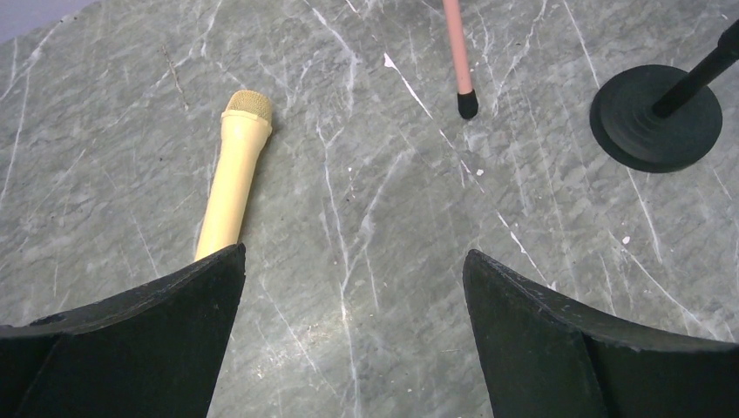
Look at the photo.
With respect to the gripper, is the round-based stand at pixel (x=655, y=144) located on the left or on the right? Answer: right
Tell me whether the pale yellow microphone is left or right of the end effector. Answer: left
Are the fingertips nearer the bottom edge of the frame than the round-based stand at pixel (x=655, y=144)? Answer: yes
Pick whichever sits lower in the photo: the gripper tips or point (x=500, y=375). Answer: point (x=500, y=375)
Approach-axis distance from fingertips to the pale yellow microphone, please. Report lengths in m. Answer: 0.213
